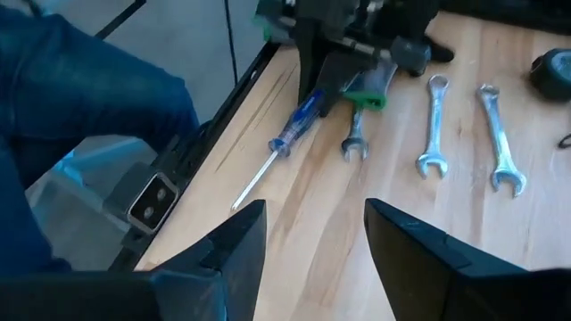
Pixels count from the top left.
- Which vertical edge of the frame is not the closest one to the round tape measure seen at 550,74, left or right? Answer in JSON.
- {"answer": "left"}
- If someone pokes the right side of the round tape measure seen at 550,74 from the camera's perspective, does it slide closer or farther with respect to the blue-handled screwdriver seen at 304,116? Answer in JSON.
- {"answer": "closer"}
